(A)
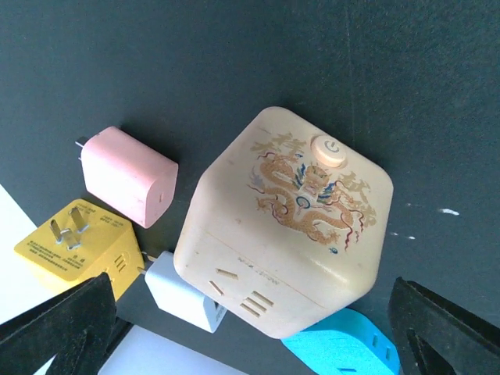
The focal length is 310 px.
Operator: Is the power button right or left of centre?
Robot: right
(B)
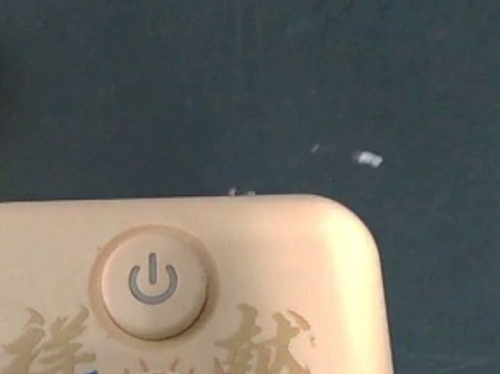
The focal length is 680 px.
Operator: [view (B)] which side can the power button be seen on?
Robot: left
